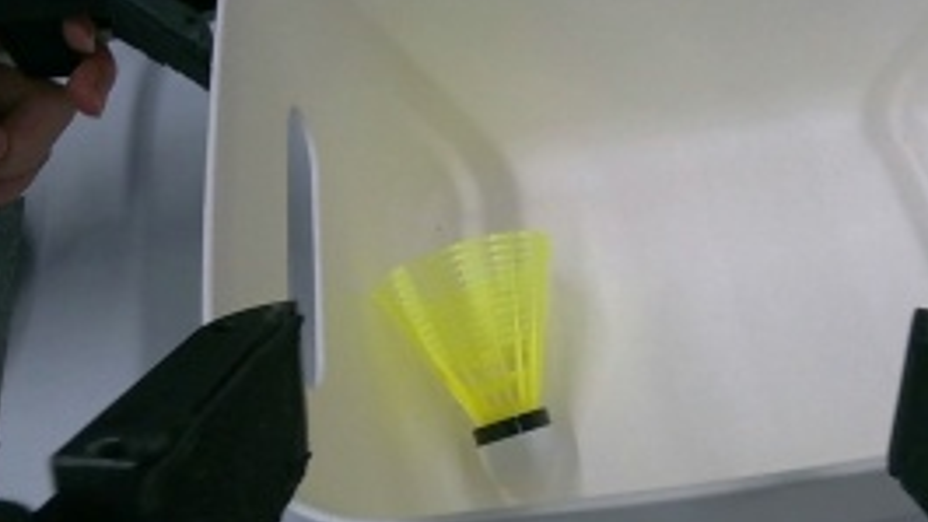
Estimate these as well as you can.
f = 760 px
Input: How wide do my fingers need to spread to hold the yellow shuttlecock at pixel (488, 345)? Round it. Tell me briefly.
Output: Looks like 2 inches.
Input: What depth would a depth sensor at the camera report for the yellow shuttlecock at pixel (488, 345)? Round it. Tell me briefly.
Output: Roughly 10 inches from the viewpoint.
